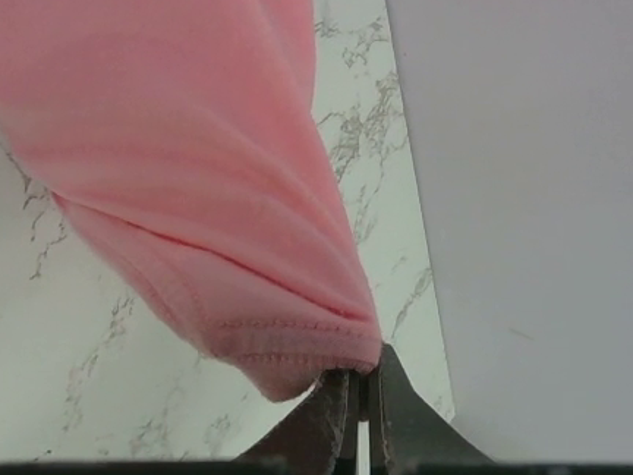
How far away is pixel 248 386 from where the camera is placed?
353 millimetres

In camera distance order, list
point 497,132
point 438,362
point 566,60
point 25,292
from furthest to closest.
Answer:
point 438,362
point 497,132
point 566,60
point 25,292

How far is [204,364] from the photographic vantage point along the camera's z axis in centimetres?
32.4

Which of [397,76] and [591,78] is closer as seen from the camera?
[591,78]

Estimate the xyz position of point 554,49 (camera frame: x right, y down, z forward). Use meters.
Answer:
(0.133, -0.105, 0.314)

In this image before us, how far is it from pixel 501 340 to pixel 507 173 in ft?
0.541

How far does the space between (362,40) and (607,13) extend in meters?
0.142

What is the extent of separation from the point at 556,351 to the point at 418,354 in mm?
119

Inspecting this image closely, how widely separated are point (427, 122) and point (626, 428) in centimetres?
29.4

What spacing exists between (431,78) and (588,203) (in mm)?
130

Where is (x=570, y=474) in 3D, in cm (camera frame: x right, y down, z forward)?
(1.5, 1.4, 3.1)

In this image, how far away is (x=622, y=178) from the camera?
0.325 m

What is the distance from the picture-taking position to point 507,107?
353 millimetres

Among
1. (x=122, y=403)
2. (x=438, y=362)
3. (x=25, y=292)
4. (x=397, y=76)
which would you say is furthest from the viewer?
(x=438, y=362)

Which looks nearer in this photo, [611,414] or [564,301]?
[564,301]

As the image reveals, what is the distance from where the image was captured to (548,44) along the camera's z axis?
1.030ft

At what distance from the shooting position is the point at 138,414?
0.978 ft

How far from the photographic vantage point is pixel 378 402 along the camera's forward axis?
0.326 ft

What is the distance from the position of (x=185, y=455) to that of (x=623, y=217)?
0.298 metres

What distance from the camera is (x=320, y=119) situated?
1.144 feet

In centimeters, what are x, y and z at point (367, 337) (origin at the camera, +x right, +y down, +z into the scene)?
(1.2, 2.4, 13.4)

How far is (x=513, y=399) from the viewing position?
50.7 centimetres
